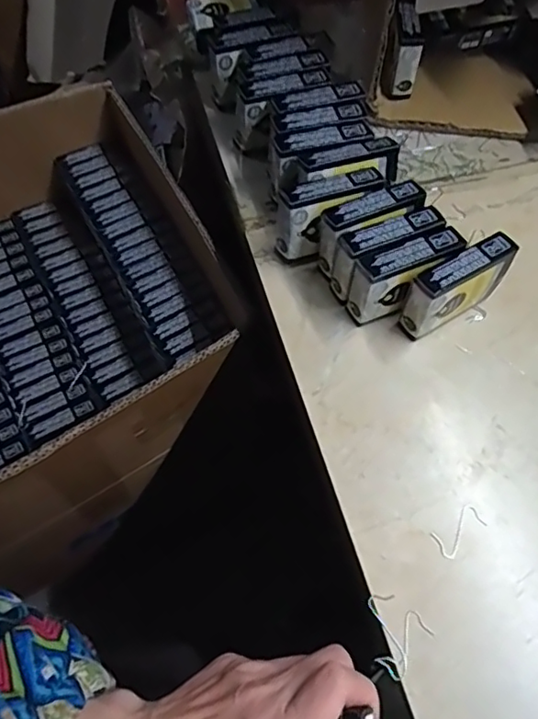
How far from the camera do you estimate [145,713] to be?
281 mm

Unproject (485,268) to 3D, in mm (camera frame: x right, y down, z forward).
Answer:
(139, -58, 360)

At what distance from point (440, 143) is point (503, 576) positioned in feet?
1.173

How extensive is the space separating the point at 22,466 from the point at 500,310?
14.17 inches

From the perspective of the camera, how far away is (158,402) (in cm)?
43.9

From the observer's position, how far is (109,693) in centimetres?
29.1

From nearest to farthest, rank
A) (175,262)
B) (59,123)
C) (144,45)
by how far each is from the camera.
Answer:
(175,262)
(59,123)
(144,45)

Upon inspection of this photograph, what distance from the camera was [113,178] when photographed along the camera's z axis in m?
0.607

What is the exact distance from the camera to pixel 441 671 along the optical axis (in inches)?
11.86

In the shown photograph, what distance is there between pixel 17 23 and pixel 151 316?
0.999 m

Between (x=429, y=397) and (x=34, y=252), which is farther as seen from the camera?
(x=34, y=252)

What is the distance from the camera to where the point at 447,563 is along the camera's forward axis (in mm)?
326

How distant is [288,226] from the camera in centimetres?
39.1

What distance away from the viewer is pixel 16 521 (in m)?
0.472

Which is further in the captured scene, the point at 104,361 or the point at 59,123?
the point at 59,123

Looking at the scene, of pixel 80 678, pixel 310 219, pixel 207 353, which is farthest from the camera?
pixel 207 353

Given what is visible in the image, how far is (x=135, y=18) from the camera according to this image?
82.6 centimetres

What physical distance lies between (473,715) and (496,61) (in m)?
0.521

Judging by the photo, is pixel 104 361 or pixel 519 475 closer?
pixel 519 475

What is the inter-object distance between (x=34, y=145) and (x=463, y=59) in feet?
1.553

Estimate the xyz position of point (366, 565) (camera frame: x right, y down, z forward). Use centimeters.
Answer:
(5.7, 12.0, 32.4)

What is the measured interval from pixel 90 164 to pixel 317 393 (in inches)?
16.05

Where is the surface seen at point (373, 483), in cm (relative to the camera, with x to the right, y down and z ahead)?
(6.5, 7.7, 34.8)
